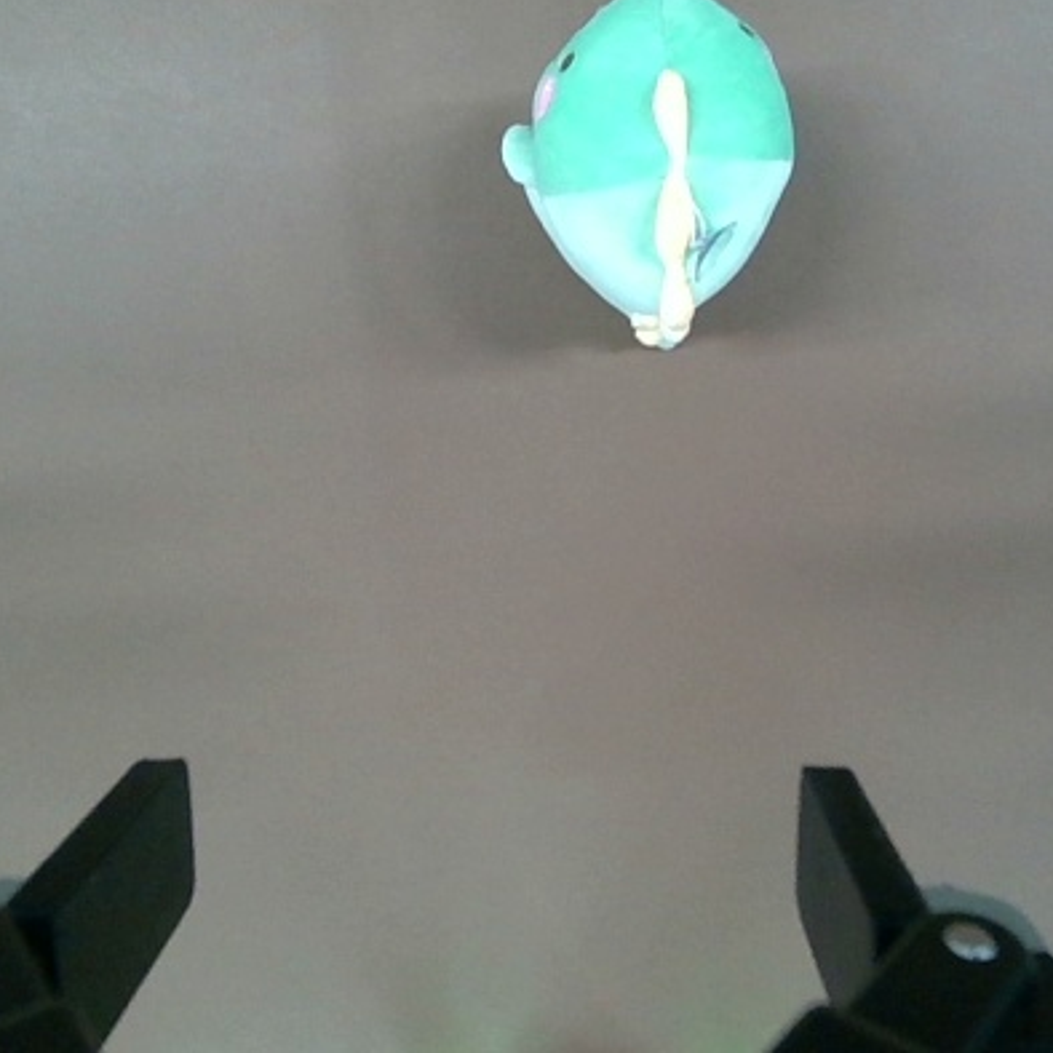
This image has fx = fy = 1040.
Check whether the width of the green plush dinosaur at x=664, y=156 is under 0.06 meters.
no
